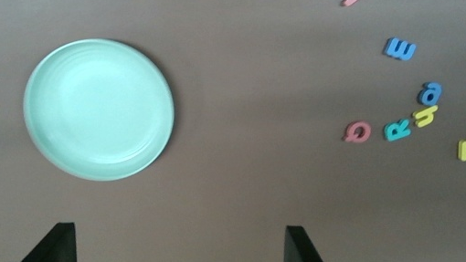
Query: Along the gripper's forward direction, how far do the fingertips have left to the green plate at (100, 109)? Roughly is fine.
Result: Around 0.34 meters.
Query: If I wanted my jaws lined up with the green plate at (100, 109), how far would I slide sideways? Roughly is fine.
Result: 0.14 meters to the left.
